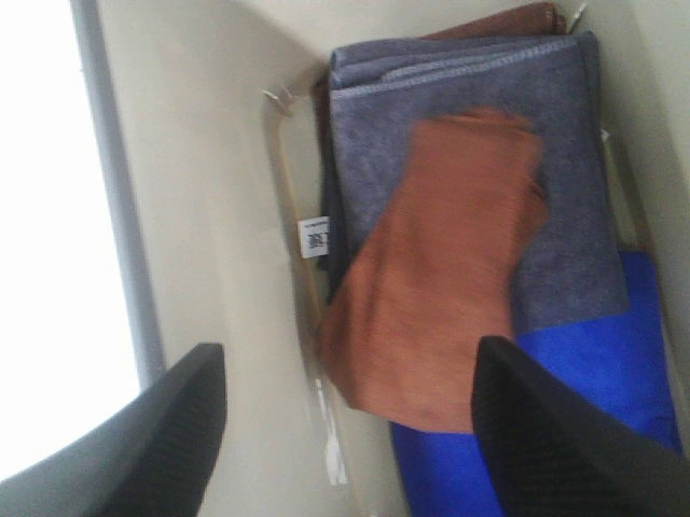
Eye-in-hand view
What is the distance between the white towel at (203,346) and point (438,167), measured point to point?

No white towel in this image.

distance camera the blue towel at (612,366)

293 mm.

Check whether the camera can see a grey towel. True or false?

True.

